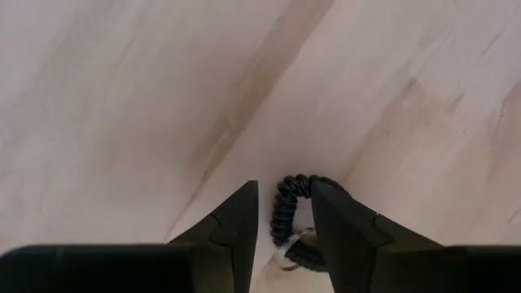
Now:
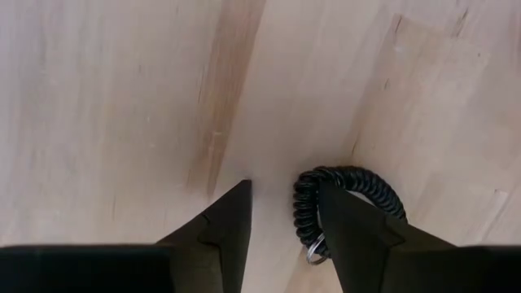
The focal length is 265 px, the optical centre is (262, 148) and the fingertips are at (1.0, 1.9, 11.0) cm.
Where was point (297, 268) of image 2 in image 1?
[264, 272]
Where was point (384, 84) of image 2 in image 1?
[386, 131]
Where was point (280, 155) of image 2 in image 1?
[280, 161]
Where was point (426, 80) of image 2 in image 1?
[420, 138]
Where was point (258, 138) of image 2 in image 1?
[267, 141]
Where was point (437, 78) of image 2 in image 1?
[428, 138]
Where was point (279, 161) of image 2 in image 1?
[277, 166]
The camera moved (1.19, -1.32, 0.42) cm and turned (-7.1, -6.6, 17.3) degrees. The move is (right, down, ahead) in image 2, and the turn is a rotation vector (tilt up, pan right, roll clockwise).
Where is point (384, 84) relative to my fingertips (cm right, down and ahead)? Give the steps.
Same point in image 1: (386, 131)
Lens distortion: small
Corrected for the turn = (386, 131) rotated by (7.1, 6.6, -17.3) degrees = (412, 51)
Parallax in y = 51 - 84 = -33 px
Pixels from centre = 51 - 148 = -97 px
Depth = (focal length · move down - pixels from centre · move ahead) / parallax = (265 · (-1.32) - (-97) · 0.42) / (-33) = (-349.8 - (-40.74)) / (-33) = -309.06 / (-33) = 9.4 cm
Right of the camera = (x - centre x) · depth / focal length = (384 - 262) · 9.4 / 265 = 4.3 cm
Down from the camera = (y - centre y) · depth / focal length = (84 - 148) · 9.4 / 265 = -2.3 cm
From the fingertips = (right, down, depth) - fingertips = (4.3, -2.3, 9.4) - (1.0, 1.9, 11.0) = (3.3, -4.2, -1.6) cm
Between the fingers? no
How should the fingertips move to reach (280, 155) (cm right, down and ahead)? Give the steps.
Same point in image 1: (280, 161)
Lens distortion: small
Corrected for the turn = (280, 161) rotated by (7.1, 6.6, -17.3) degrees = (309, 118)
Parallax in y = 118 - 155 = -37 px
Pixels from centre = 118 - 148 = -30 px
Depth = (focal length · move down - pixels from centre · move ahead) / parallax = (265 · (-1.32) - (-30) · 0.42) / (-37) = (-349.8 - (-12.6)) / (-37) = -337.2 / (-37) = 9.1 cm
Right of the camera = (x - centre x) · depth / focal length = (280 - 262) · 9.1 / 265 = 0.6 cm
Down from the camera = (y - centre y) · depth / focal length = (155 - 148) · 9.1 / 265 = 0.2 cm
From the fingertips = (right, down, depth) - fingertips = (0.6, 0.2, 9.1) - (1.0, 1.9, 11.0) = (-0.4, -1.7, -1.9) cm
Between the fingers? no
